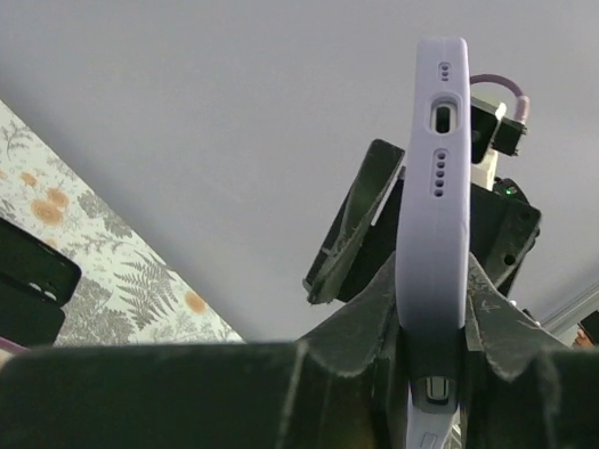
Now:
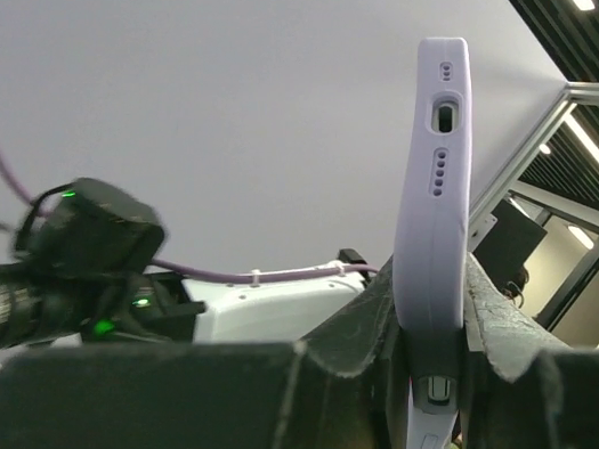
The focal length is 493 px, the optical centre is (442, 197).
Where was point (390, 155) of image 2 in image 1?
[558, 192]
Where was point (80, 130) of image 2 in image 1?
[298, 106]
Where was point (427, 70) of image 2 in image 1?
moved
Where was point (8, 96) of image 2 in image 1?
[255, 66]
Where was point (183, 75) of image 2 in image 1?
[393, 76]
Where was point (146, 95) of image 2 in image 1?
[358, 86]
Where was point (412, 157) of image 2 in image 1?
moved
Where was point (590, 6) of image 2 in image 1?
out of view
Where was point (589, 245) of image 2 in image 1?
out of view
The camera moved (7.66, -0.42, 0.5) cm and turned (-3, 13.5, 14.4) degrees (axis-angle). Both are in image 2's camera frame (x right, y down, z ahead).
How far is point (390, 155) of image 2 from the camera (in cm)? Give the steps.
Same point in image 1: (558, 192)
Lens distortion: small
With the camera's turn undone = (558, 192) rotated by (3, -13.5, -14.4) degrees = (433, 153)
Parallax in x = 433 - 390 = 43 px
Pixels from centre = 433 - 442 = -9 px
Depth = (focal length × move right - pixels from centre × move ahead) / parallax = (493 × 7.66 - (-9) × 0.5) / 43 = (3776.38 - (-4.5)) / 43 = 3780.88 / 43 = 87.9 cm
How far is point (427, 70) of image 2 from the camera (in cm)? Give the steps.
Same point in image 1: it moved, so can't triangulate
Estimated depth ≈ 11.2 cm
